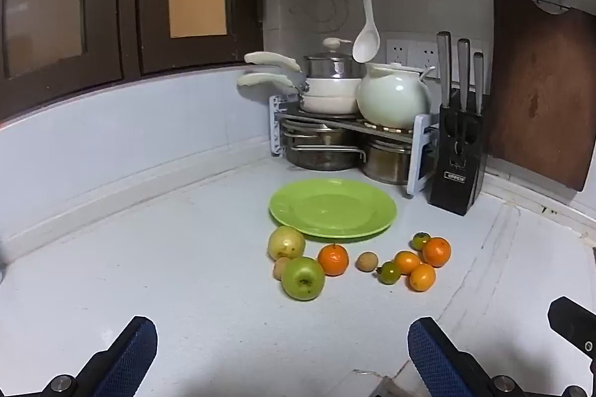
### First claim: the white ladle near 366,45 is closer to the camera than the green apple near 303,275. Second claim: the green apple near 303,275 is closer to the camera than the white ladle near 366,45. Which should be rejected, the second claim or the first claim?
The first claim.

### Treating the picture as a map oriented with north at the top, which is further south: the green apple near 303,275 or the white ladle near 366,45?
The green apple.

